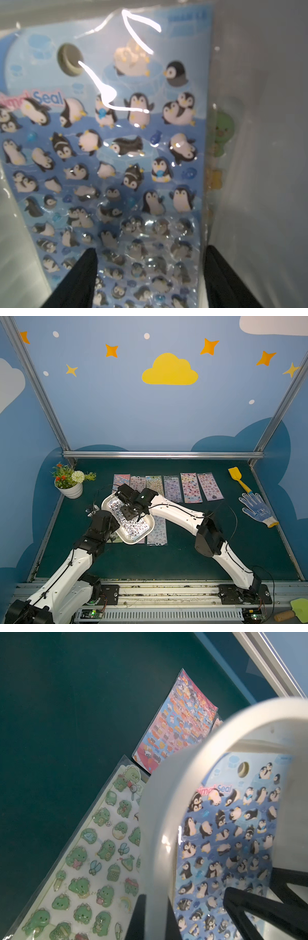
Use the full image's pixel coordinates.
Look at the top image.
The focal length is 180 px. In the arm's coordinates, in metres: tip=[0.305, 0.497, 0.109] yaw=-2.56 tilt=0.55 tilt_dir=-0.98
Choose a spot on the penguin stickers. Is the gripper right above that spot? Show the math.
Penguin stickers: at (110, 148)
Going straight down, the gripper lands at: (154, 259)
Error right in the image: about -0.020 m
Error up in the image: about 0.053 m
Image right, in the arm's axes = (cos(yaw), sin(yaw)) = (cos(-2.56), sin(-2.56)) = (-0.836, -0.549)
Image up, in the arm's axes = (-sin(yaw), cos(yaw)) = (0.549, -0.836)
Move = error right * image right + error up * image up = -0.020 * (-0.836, -0.549) + 0.053 * (0.549, -0.836) = (0.046, -0.033) m
Goal = tip + move = (0.305, 0.497) + (0.046, -0.033) = (0.351, 0.464) m
Distance to move = sqrt(0.046^2 + (-0.033)^2) = 0.057 m
Lined up (within 0.02 m)? 0.057 >= 0.02, so no
